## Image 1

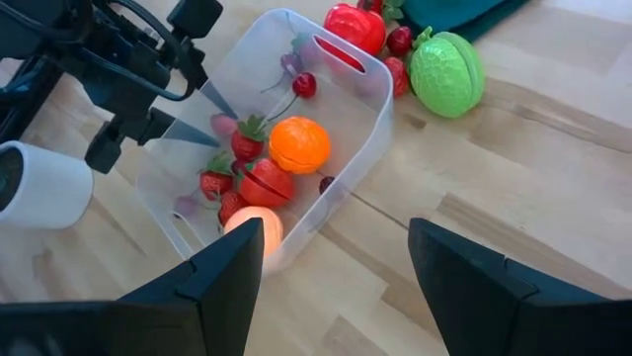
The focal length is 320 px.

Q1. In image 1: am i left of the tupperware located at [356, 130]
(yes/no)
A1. Yes.

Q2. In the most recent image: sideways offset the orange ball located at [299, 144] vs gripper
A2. About 24 mm left.

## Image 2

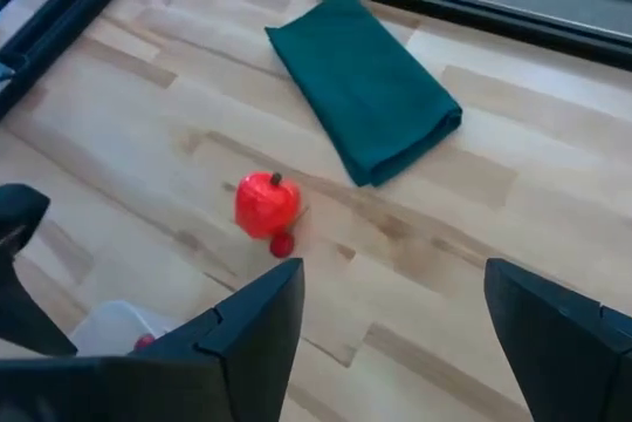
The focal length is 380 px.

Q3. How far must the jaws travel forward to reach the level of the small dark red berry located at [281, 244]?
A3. 215 mm in the pointing direction.

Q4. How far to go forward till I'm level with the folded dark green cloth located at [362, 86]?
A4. 321 mm ahead.

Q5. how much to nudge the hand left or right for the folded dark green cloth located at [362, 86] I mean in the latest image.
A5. 19 mm left or so.

